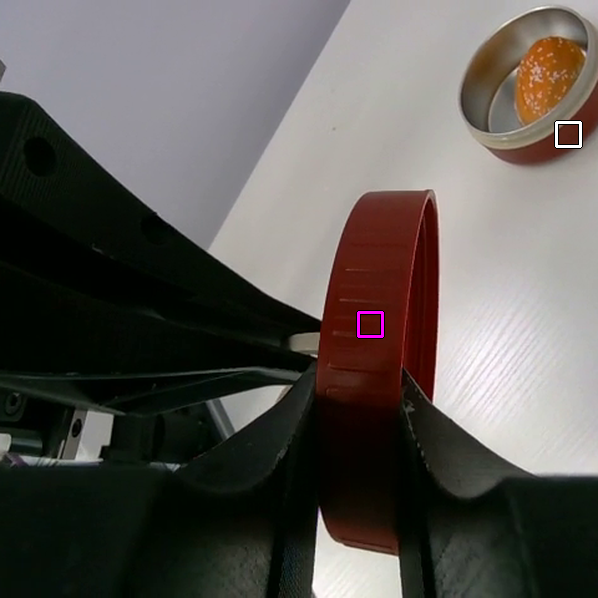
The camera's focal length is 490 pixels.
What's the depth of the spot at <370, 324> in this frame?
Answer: I'd estimate 4.4 inches.
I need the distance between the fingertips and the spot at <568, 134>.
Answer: About 12.2 inches straight-line.
